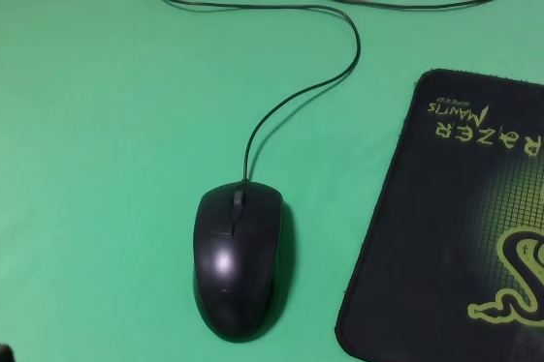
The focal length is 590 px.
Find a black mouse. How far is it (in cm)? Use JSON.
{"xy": [237, 236], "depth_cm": 36.6}
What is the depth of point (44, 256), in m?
0.425
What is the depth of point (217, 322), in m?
0.362
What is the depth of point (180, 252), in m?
0.412
